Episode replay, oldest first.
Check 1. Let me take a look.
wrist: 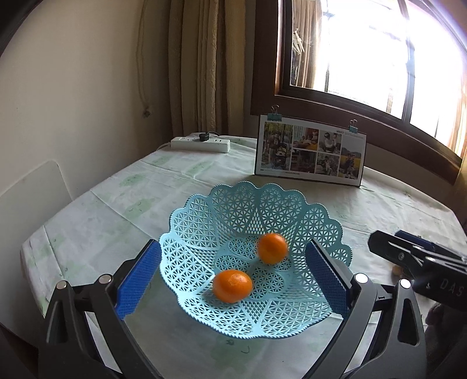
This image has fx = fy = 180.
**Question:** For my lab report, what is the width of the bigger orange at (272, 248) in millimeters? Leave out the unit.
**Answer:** 38

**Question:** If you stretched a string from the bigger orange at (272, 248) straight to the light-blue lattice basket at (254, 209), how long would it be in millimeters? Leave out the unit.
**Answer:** 82

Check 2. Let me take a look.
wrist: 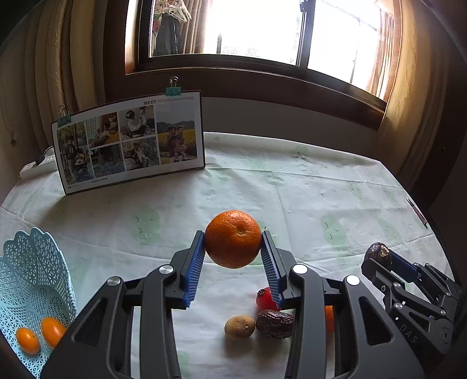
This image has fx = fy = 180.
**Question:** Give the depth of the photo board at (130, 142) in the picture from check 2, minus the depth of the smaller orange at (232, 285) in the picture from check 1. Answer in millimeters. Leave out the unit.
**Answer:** 103

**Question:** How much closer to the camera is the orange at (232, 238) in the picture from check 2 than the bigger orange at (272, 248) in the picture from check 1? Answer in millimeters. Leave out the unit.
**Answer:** 95

